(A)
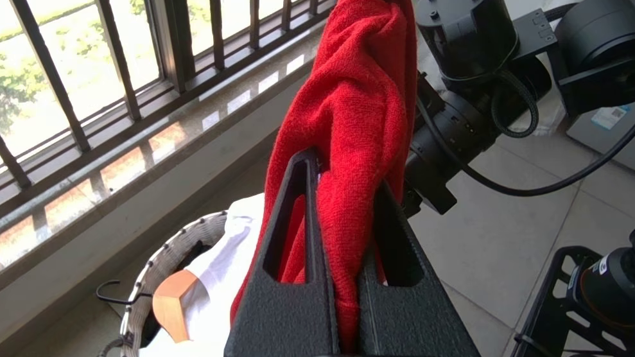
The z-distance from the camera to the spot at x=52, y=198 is 78.8 cm.
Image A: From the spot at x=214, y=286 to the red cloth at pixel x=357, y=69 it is 62.6 cm.
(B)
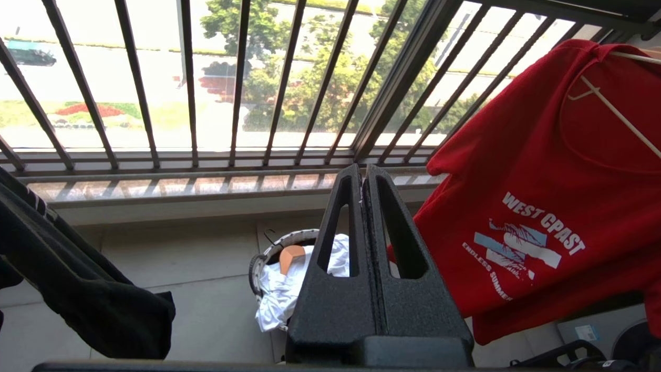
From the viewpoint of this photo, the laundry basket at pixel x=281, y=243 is 118.9 cm away.
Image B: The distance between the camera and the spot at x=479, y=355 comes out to 145.1 cm.
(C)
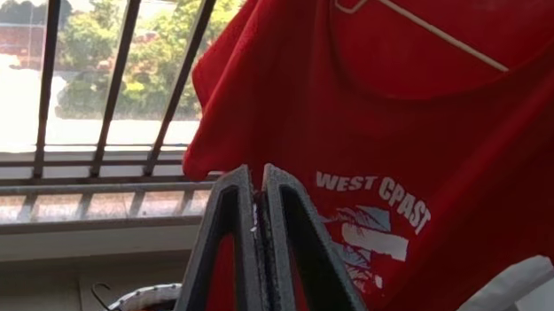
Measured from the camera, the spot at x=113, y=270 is 145.7 cm away.
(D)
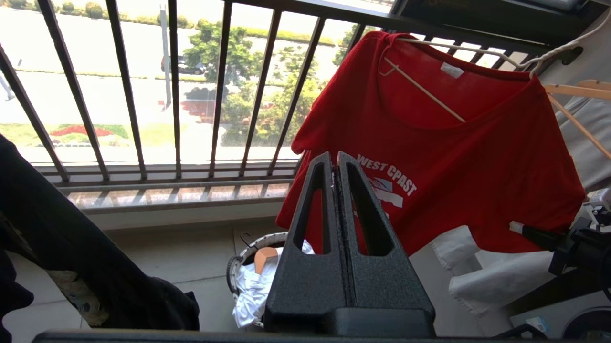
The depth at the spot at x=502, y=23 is 91.9 cm.
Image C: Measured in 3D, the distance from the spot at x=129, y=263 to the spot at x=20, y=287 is 28.2 cm.
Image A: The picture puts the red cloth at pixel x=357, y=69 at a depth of 13.4 cm.
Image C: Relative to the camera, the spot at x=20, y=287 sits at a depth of 134.7 cm.
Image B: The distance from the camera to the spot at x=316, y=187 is 136.2 cm.
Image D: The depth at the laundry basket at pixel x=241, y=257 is 113.8 cm.
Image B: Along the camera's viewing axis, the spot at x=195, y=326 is 123.9 cm out.
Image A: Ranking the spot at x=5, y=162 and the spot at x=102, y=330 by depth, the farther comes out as the spot at x=102, y=330.
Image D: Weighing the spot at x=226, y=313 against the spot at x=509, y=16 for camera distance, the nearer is the spot at x=509, y=16.
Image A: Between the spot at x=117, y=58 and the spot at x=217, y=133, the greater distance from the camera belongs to the spot at x=217, y=133.
